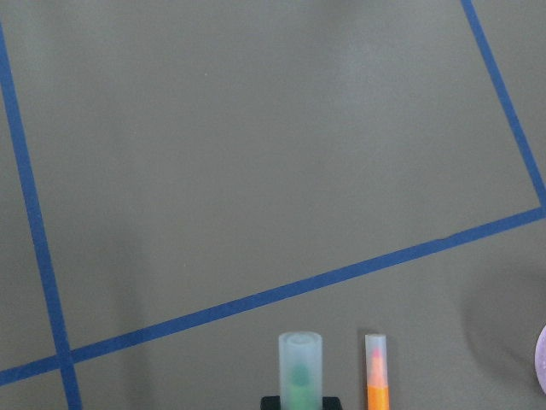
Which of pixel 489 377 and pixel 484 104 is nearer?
pixel 489 377

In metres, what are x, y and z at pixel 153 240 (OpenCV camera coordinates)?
(-0.093, 0.026, 0.309)

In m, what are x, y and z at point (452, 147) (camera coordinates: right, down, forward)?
(0.153, -0.051, 0.337)

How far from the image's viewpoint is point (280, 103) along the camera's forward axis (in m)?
0.332

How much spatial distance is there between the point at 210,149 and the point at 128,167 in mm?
66

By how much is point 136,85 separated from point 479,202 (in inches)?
11.85

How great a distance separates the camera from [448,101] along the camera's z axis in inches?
13.50

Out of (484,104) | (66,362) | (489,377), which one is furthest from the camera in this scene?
(484,104)

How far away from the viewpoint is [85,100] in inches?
12.61

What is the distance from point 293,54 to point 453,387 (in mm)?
300

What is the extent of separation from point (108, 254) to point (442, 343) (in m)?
0.270

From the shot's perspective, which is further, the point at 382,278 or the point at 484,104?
the point at 484,104

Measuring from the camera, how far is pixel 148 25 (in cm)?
33.3

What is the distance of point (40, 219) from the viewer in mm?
305

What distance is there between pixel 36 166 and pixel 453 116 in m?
0.346

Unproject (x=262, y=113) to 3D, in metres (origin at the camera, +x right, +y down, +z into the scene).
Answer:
(-0.009, -0.078, 0.330)

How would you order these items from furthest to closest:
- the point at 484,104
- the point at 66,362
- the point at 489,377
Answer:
the point at 484,104 → the point at 489,377 → the point at 66,362

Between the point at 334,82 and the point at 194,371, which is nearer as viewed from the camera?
the point at 194,371

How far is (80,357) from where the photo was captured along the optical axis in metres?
0.293

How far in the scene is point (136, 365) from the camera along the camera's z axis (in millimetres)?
295

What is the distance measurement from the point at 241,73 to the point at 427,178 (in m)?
0.180

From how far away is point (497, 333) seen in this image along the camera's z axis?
1.042 ft

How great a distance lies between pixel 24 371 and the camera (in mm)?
289
